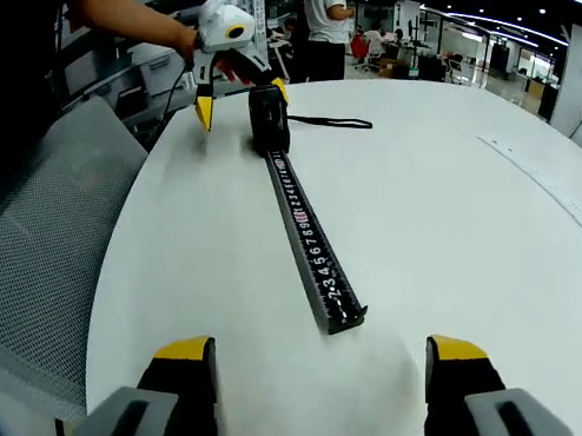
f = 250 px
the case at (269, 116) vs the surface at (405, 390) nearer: surface at (405, 390)
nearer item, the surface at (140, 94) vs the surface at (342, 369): surface at (342, 369)
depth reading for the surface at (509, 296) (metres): 0.135
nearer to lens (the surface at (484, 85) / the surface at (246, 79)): surface at (246, 79)
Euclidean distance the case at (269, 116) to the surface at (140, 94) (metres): 1.148
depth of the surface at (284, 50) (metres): 3.410
